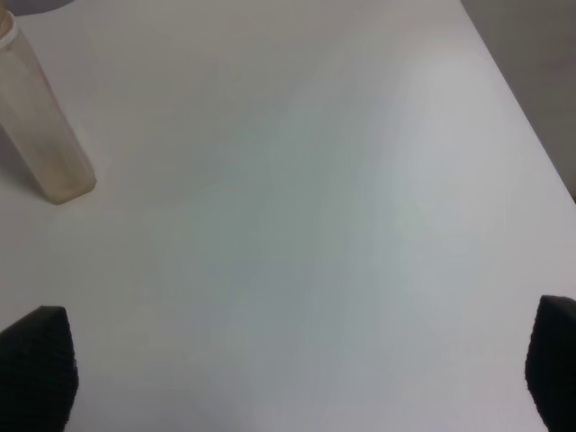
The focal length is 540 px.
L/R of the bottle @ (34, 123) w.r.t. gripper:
left
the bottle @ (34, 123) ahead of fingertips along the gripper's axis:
339 millimetres
